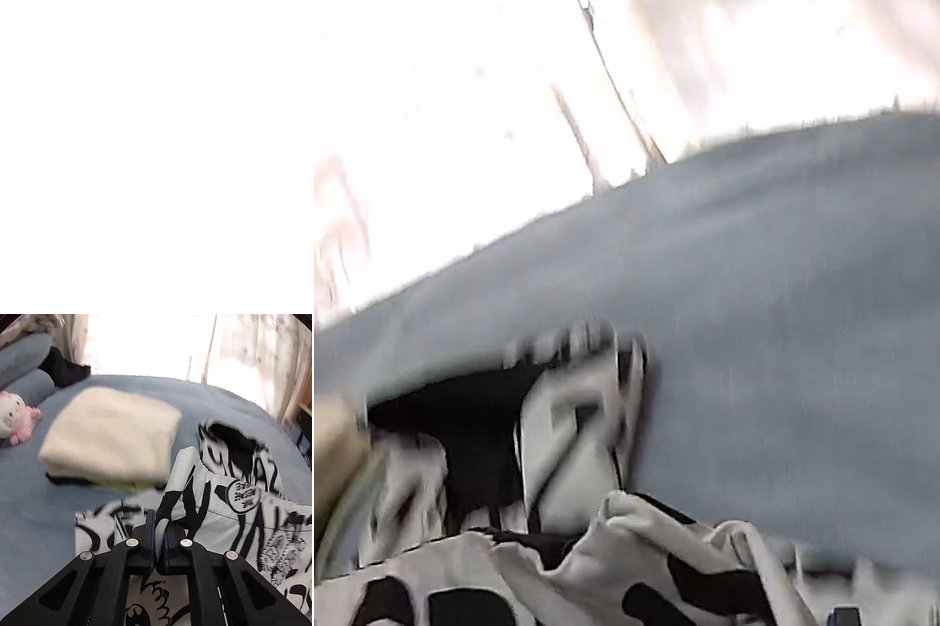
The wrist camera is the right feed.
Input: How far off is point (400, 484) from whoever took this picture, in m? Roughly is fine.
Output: 0.48 metres
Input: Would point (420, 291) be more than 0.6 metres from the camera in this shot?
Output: Yep
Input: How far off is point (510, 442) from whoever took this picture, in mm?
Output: 458 millimetres
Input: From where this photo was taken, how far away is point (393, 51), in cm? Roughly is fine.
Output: 121 centimetres
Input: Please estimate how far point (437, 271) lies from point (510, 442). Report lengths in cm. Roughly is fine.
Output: 88 centimetres
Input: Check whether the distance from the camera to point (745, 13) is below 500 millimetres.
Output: Nope
